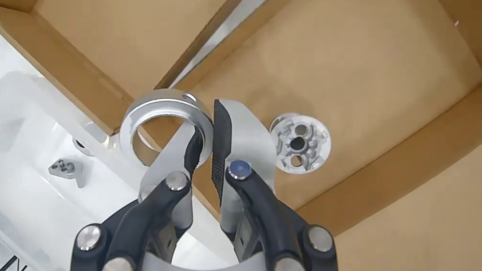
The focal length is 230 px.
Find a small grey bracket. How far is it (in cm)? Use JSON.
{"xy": [69, 169], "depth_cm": 31.7}
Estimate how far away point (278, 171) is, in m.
0.281
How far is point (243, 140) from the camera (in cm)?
9.5
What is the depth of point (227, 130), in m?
0.102
